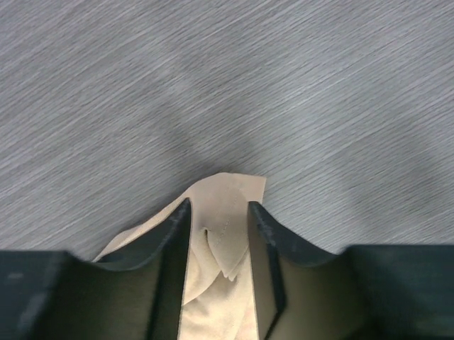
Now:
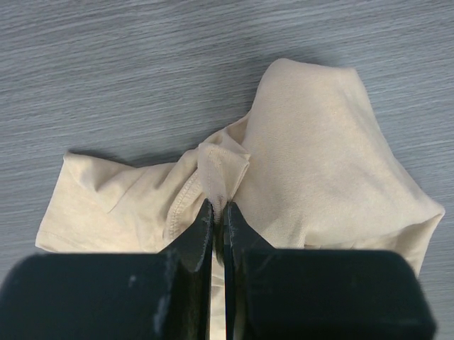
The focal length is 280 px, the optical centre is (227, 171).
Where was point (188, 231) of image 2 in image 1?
on the gripper
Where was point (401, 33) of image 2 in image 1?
[86, 154]
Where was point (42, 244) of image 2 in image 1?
out of view
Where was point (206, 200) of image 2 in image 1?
moved
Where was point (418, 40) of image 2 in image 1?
[105, 154]
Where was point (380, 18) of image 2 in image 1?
[61, 149]
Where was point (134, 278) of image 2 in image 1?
on the gripper
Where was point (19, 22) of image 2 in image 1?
out of view
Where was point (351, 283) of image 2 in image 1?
on the gripper
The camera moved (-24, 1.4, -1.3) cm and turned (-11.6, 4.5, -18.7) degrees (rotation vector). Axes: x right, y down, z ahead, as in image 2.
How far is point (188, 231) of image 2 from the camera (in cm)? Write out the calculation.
Match in image 1: it moves with the camera, so can't triangulate
Depth by eye ≈ 10.0 cm
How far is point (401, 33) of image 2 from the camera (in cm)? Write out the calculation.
Match in image 1: (86, 154)
Lens distortion: small
With the camera's turn undone = (86, 154) rotated by (11.6, -4.5, 18.7) degrees = (73, 41)
Parallax in x = 73 - 401 = -328 px
Pixels from centre = 73 - 227 = -154 px
Depth = (focal length × move right - pixels from centre × move ahead) / parallax = (280 × (-24) - (-154) × (-1.3)) / (-328) = (-6720 - 200.2) / (-328) = -6920.2 / (-328) = 21.1 cm
